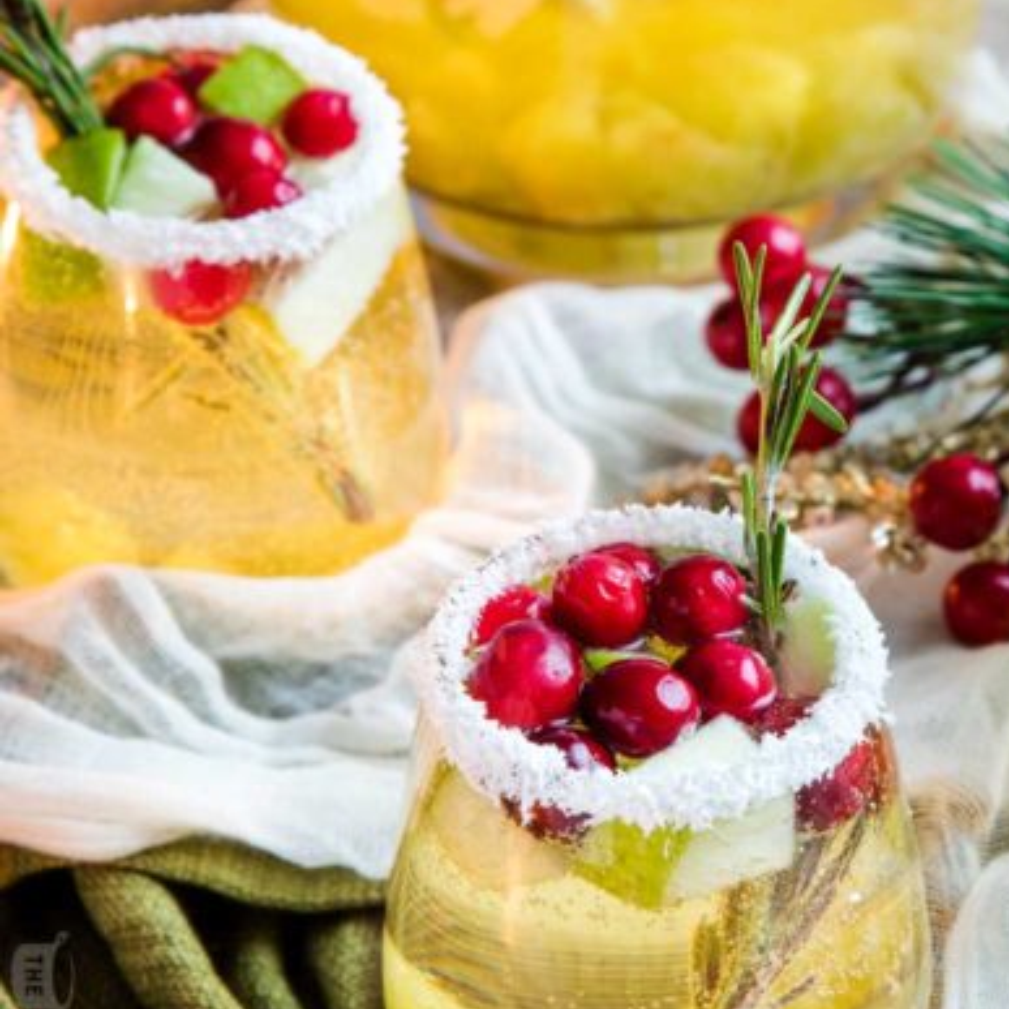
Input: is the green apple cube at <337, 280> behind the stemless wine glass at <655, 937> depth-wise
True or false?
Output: true
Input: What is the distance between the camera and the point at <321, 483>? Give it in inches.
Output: about 32.7 in
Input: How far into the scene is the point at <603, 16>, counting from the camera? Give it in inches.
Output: about 35.0 in
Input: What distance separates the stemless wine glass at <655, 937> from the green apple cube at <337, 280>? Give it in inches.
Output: about 7.1 in
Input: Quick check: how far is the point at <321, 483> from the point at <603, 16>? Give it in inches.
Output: about 4.9 in
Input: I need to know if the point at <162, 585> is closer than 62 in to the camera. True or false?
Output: true
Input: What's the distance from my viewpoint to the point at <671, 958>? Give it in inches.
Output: about 27.1 in
